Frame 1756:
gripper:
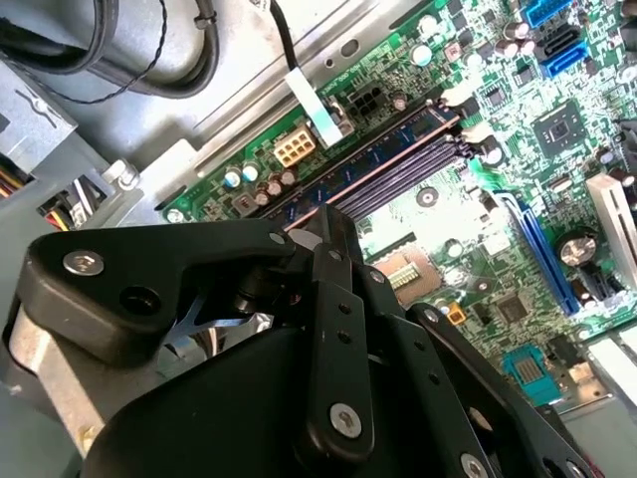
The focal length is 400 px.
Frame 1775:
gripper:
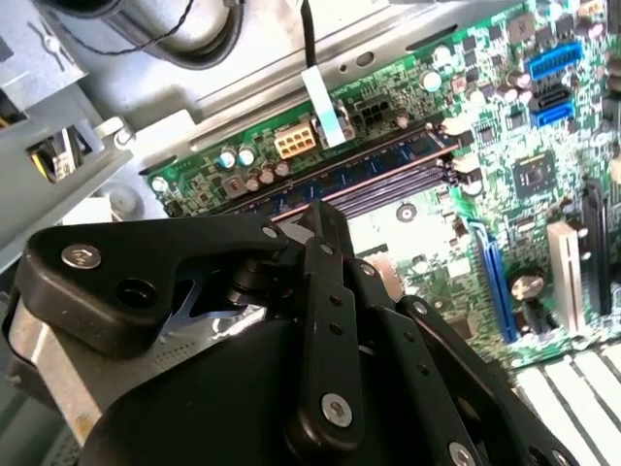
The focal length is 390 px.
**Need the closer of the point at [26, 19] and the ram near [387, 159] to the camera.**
the point at [26, 19]

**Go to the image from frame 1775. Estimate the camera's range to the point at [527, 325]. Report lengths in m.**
0.257 m

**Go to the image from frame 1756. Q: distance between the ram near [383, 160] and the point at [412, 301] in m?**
0.113 m

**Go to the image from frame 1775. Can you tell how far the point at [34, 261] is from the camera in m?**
0.064 m

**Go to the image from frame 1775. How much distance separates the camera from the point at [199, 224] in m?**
0.099 m

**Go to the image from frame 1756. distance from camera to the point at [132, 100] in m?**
0.198 m

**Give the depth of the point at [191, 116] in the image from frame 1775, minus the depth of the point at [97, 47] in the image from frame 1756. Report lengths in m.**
0.045 m

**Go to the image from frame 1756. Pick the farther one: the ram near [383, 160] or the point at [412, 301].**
the point at [412, 301]

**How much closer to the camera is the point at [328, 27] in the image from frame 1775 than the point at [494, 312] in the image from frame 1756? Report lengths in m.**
0.073 m

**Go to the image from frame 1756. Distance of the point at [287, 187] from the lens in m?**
0.199 m

